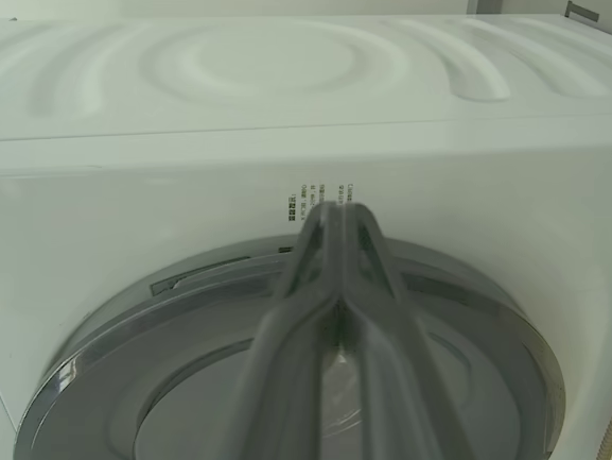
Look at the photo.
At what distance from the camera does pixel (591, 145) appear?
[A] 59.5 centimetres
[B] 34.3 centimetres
B
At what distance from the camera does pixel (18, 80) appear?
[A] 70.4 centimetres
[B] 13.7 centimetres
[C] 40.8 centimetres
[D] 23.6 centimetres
C
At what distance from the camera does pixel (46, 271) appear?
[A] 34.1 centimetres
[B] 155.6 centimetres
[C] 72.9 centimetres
A
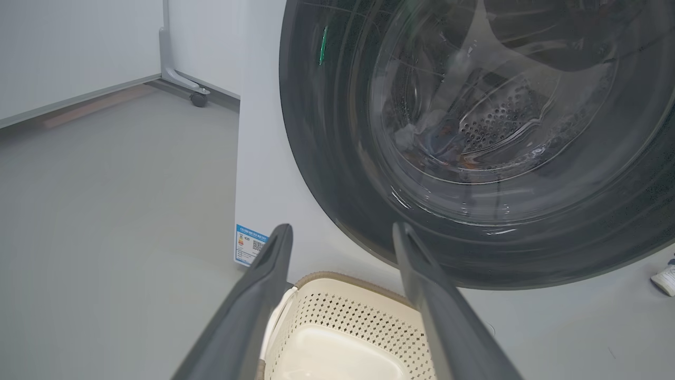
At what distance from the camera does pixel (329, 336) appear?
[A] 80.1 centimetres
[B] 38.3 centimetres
B
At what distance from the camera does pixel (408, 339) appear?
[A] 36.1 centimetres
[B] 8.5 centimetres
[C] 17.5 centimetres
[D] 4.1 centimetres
A
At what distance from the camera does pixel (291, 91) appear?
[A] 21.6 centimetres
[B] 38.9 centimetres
A
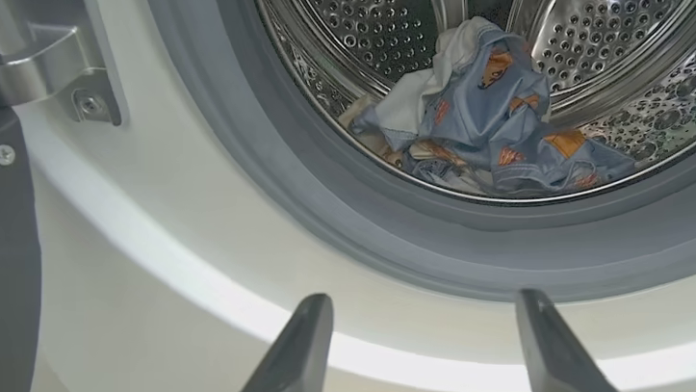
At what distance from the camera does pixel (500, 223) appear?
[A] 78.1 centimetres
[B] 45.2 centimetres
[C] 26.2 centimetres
C
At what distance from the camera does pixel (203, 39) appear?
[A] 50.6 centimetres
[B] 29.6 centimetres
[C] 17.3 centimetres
C
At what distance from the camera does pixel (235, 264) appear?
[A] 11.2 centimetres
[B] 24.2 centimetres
B
